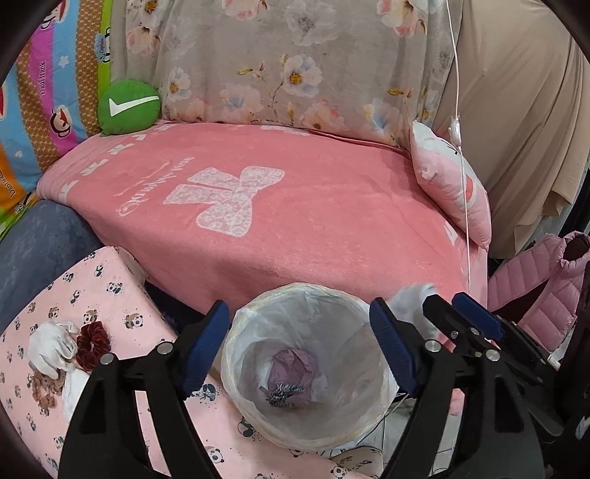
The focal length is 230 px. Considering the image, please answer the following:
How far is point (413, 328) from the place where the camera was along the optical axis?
0.08 m

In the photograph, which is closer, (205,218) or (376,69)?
(205,218)

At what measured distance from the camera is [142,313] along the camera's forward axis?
0.920ft

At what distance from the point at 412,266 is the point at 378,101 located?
25.18 inches

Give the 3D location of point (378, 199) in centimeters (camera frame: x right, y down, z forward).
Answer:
(19.1, -10.3, 52.4)

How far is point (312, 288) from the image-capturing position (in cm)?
35.3

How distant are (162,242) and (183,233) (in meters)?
0.05

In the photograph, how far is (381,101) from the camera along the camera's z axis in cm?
68.0

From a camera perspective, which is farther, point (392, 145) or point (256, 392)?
point (392, 145)

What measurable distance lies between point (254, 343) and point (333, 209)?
308mm

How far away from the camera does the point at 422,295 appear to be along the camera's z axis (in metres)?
0.16

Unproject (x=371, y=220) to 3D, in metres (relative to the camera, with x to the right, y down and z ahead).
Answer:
(0.150, -0.045, 0.464)

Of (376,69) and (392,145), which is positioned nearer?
(376,69)

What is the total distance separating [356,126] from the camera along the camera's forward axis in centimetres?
77.2

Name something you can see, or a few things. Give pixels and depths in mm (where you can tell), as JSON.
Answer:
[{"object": "pink panda-print cover", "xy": [100, 295]}, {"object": "dark red scrunchie", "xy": [94, 341]}, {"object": "pink blanket", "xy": [295, 221], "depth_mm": 431}, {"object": "crumpled purple wad", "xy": [293, 369], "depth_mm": 435}, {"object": "pink pillow", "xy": [450, 188], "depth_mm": 484}, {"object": "white bag", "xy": [354, 332], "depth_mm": 361}]

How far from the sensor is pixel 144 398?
7.46 inches

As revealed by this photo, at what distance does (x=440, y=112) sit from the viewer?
616 millimetres

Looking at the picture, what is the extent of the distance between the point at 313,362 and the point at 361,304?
0.20 metres
